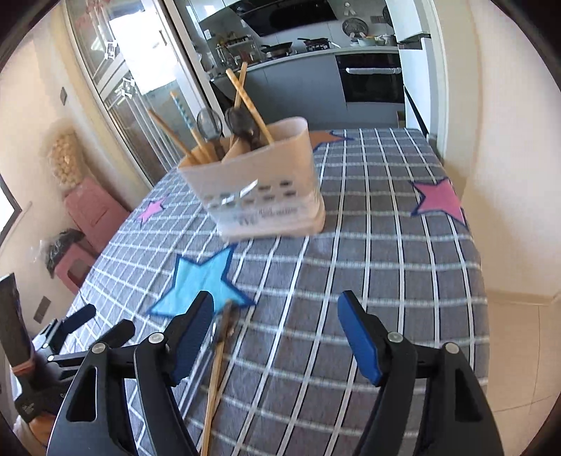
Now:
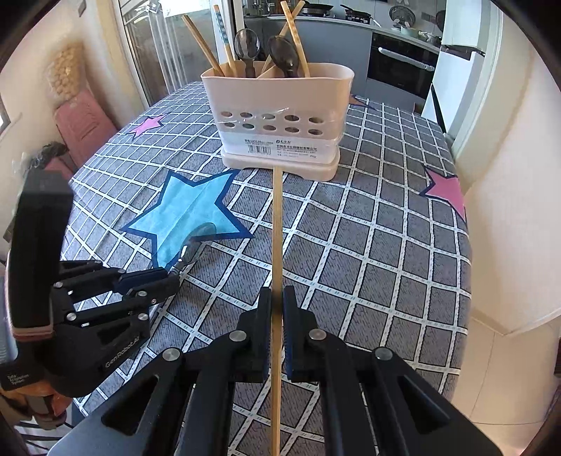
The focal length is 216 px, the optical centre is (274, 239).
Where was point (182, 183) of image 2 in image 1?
[190, 266]
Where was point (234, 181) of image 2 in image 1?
[234, 256]
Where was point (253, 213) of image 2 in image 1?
[255, 282]
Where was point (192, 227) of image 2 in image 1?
hidden
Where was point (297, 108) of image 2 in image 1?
[265, 178]
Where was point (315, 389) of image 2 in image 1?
[333, 430]
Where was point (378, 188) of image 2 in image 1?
[367, 224]
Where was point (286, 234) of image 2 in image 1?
[286, 296]
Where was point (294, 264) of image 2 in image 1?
[297, 322]
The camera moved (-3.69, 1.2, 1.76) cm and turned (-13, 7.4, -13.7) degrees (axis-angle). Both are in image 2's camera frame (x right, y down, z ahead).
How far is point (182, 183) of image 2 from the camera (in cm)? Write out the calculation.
Same point in image 1: (190, 266)
Lens distortion: too large to triangulate
Estimated depth ~ 26.5 cm
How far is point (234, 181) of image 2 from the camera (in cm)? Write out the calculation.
Same point in image 1: (234, 256)
Lens distortion: small
Without the rotation = (234, 256) rotated by (13, -7.4, 13.7) degrees = (207, 193)
Disparity in x = 207 - 234 = -27 px
Pixels from centre = 207 - 274 = -67 px
Depth = (focal length * move right - pixels from centre * move ahead) / disparity = (216 * (-3.69) - (-67) * 1.76) / (-27) = (-797.04 - (-117.92)) / (-27) = -679.12 / (-27) = 25.2 cm
